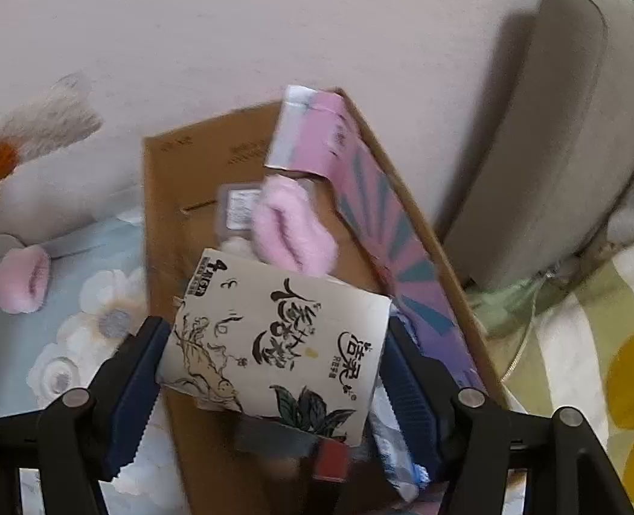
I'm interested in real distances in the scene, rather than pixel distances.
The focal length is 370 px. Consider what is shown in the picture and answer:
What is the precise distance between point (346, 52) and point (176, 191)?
0.178 meters

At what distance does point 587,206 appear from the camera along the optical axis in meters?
0.365

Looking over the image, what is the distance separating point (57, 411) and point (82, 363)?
233mm

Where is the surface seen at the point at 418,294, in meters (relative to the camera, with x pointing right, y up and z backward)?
(0.061, -0.023, -0.219)

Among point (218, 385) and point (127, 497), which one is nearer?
point (218, 385)

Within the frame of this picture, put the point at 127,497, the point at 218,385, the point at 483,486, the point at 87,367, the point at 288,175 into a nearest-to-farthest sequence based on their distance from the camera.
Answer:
the point at 483,486 < the point at 218,385 < the point at 127,497 < the point at 87,367 < the point at 288,175

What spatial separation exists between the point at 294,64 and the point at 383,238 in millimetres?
145

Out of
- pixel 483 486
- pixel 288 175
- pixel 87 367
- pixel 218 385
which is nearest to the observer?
pixel 483 486

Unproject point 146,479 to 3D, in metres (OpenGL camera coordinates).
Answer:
(-0.114, -0.162, -0.211)

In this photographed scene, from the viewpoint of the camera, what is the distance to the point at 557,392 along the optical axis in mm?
330

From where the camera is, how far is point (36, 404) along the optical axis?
22.9 centimetres

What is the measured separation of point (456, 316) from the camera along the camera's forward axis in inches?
7.22

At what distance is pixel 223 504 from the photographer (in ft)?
0.487

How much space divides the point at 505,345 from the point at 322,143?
31.3 cm

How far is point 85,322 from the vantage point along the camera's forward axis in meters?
0.270

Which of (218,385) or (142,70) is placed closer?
(218,385)

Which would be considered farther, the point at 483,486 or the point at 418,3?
the point at 418,3

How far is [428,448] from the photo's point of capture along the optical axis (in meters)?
0.075

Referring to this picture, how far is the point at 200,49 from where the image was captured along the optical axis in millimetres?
218

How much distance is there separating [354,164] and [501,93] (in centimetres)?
23.0

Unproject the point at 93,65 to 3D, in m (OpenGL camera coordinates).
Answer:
(-0.149, 0.129, -0.194)

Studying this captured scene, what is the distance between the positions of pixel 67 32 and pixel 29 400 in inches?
11.45

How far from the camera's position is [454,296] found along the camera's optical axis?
0.605 ft
